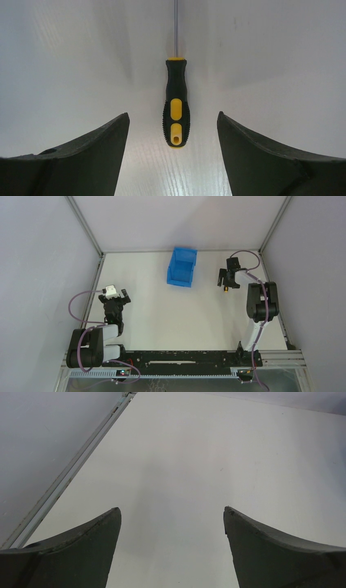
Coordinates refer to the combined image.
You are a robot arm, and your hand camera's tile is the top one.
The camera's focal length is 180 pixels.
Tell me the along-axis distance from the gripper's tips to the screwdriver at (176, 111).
6 millimetres
